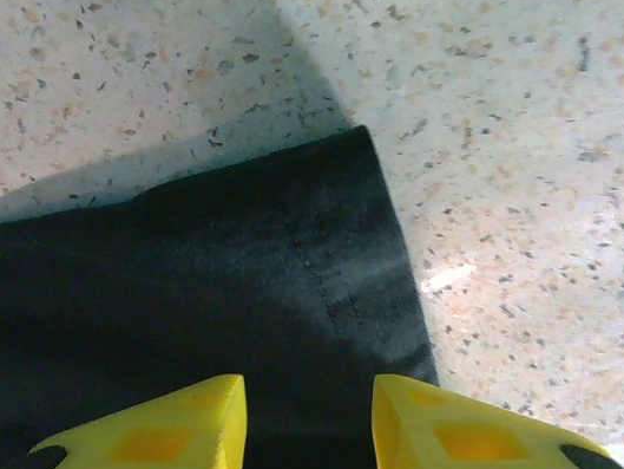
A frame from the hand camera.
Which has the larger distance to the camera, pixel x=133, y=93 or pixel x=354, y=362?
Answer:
Pixel x=354, y=362 is farther.
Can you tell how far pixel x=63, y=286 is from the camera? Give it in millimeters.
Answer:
123 mm from the camera.
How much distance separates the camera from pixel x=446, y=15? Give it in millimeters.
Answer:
The camera is 107 mm from pixel x=446, y=15.
